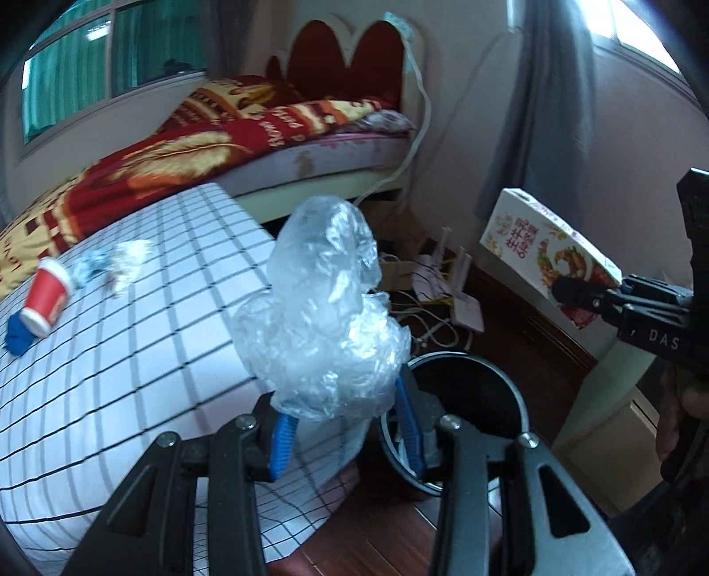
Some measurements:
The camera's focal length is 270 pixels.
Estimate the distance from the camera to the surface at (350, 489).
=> 16.6 inches
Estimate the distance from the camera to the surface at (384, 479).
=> 18.4 inches
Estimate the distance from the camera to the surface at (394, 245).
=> 39.2 inches
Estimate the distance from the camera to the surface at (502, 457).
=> 2.5 inches
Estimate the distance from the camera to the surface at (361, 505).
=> 16.8 inches
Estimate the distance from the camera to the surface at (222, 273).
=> 9.6 inches
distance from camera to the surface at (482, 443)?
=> 2.5 inches
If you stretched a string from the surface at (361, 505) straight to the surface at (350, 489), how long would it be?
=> 2.2 inches
